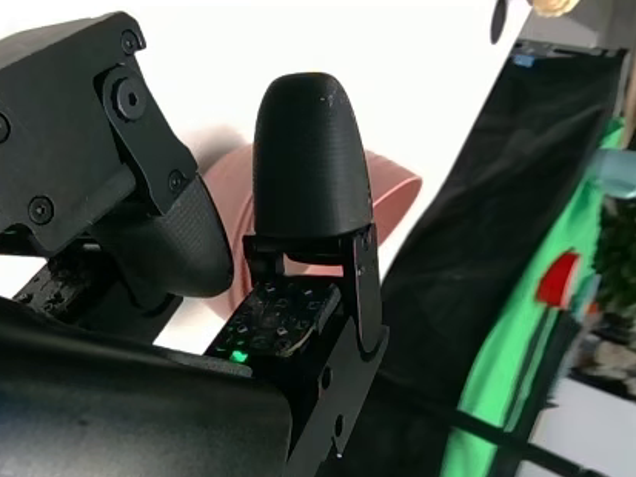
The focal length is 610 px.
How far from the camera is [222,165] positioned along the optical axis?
0.343 metres

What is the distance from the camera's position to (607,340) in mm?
4228

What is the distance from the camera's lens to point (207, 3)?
1.046ft

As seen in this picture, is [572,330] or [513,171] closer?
[513,171]

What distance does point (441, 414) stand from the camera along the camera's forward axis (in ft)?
2.941

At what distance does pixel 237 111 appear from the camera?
1.207 ft

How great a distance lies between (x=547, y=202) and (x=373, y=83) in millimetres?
486

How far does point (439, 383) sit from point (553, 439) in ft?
3.200

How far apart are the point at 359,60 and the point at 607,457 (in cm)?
157.2

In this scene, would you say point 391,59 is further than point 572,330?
No

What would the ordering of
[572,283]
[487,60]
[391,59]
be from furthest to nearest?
[572,283], [487,60], [391,59]

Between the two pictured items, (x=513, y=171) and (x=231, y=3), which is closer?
(x=231, y=3)

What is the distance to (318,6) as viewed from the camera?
0.409 m

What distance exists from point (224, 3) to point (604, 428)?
1727 millimetres

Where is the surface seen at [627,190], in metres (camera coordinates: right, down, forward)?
(0.477, -0.075, 0.944)

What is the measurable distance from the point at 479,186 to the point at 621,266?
2089 mm

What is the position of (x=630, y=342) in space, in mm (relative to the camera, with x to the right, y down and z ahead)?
(2176, 725, 4234)

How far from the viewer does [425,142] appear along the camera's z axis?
653mm

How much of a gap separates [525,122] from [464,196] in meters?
0.150

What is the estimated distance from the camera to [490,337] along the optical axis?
0.908 meters

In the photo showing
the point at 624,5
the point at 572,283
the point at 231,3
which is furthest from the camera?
the point at 624,5

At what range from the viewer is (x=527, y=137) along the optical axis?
3.032 feet

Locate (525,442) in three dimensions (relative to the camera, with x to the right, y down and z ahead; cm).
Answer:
(29.2, 28.8, 85.0)
